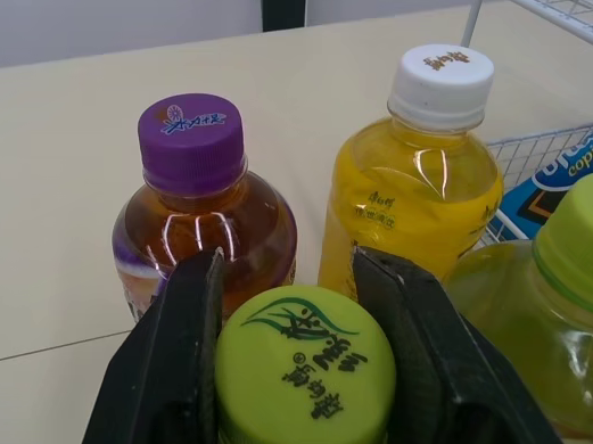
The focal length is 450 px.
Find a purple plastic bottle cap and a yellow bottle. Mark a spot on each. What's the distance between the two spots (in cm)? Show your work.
Purple plastic bottle cap: pixel (189, 132), depth ≈ 11.8 cm
Yellow bottle: pixel (417, 183), depth ≈ 15.4 cm
Difference in the image plane ≈ 7.4 cm
Depth difference = 15.4 - 11.8 = 3.6 cm
Distance = √(difference in the image plane² + depth difference²) = √(7.4² + 3.6²) = 8.2 cm
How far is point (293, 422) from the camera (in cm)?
6.5
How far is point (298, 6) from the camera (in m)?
0.67
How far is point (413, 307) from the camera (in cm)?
7.2
